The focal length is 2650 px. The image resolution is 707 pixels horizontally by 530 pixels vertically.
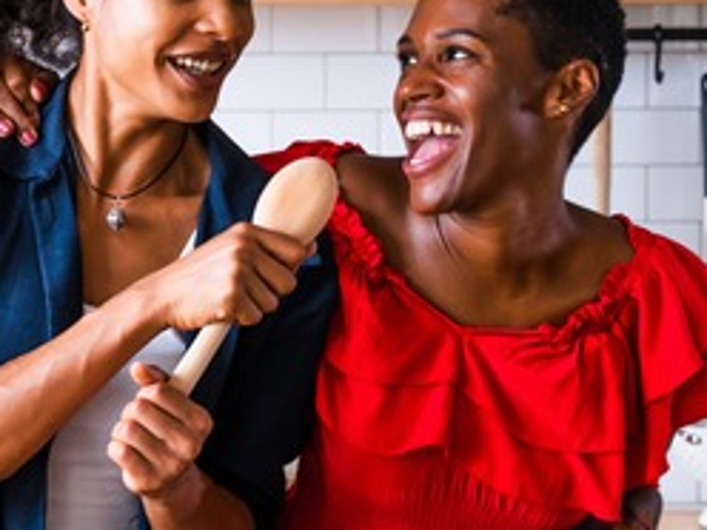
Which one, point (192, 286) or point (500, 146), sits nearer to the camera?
point (192, 286)

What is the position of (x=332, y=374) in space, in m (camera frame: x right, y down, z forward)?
(-0.02, 0.12, 2.80)

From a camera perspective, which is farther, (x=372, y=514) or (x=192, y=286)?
(x=372, y=514)

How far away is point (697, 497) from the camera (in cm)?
464

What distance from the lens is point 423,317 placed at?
2.82 m

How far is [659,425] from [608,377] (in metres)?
0.11

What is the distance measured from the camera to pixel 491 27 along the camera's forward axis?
9.34ft

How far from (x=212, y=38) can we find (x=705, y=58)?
2.16 meters

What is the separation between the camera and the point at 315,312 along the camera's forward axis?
110 inches

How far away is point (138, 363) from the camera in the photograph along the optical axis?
2.57 m

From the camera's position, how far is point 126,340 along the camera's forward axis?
2.46 meters

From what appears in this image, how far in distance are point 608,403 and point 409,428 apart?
219 millimetres

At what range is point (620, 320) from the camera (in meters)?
2.88

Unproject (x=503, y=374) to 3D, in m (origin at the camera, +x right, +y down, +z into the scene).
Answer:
(0.16, 0.12, 2.81)

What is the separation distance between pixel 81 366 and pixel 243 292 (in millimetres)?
186

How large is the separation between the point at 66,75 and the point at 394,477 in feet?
1.80

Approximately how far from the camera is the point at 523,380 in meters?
2.81

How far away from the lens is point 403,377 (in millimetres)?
2788

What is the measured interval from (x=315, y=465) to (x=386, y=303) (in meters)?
0.19

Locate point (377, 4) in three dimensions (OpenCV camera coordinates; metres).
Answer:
(0.04, -0.43, 4.35)
